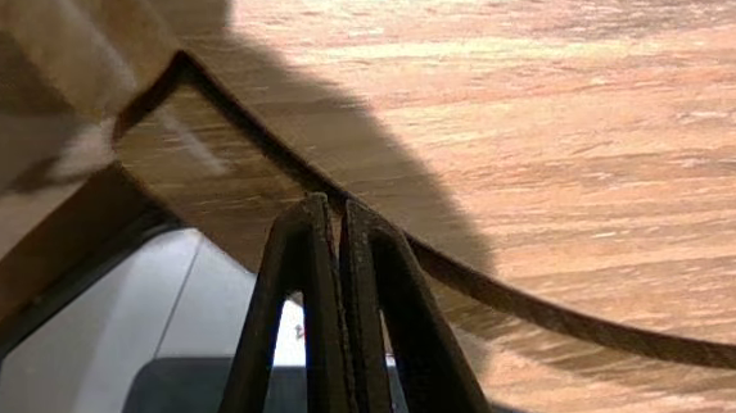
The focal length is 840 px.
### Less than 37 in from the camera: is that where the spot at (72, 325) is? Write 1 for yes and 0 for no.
1

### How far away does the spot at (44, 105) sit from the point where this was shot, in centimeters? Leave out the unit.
77.0

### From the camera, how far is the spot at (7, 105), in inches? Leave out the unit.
30.0

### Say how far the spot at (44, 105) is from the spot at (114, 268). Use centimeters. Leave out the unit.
30.2

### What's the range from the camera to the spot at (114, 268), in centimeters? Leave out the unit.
54.0

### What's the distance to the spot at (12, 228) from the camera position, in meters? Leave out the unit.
0.801

